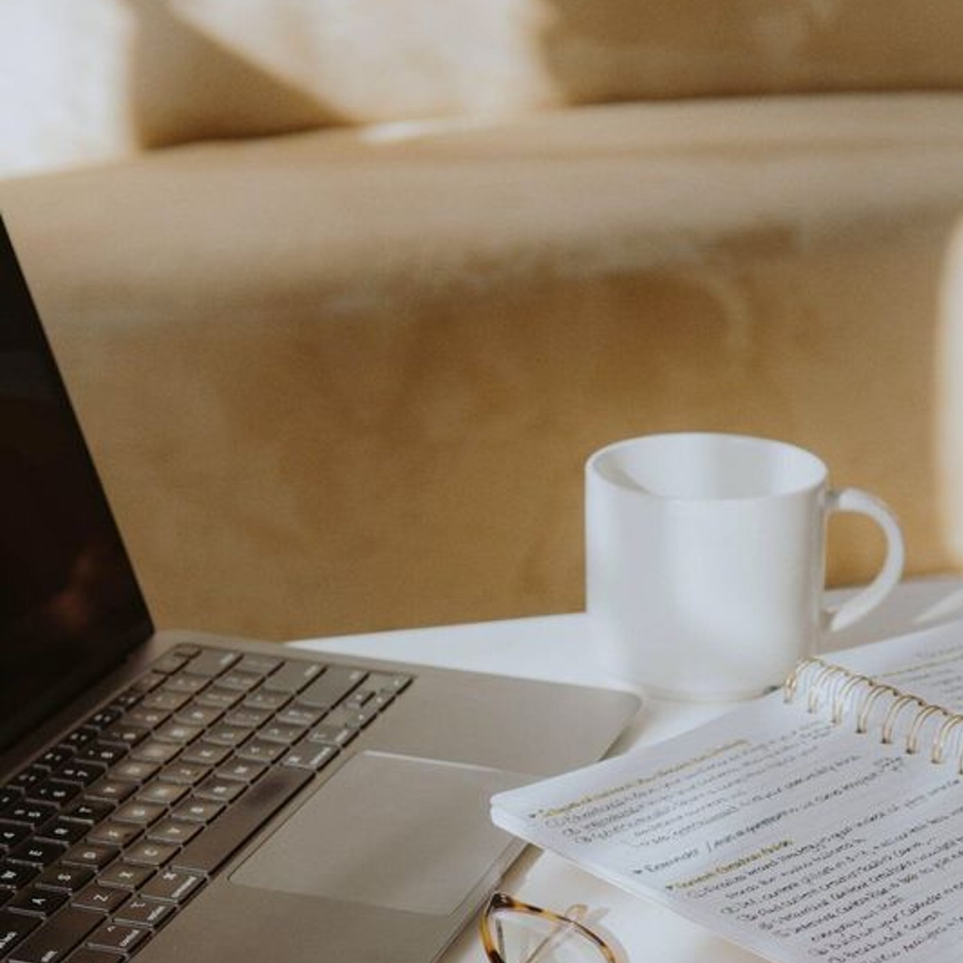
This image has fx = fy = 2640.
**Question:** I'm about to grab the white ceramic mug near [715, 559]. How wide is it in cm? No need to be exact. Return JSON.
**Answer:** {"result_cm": 12}

